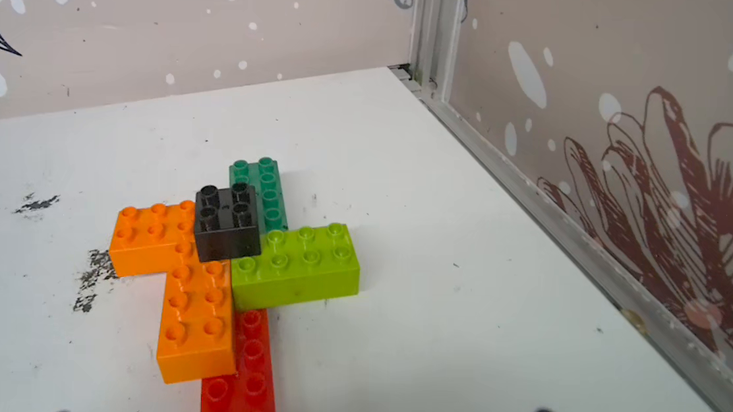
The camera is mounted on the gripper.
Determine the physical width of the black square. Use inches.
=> 1.3 inches
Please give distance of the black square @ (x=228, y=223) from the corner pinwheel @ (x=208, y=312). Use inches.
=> 1.7 inches
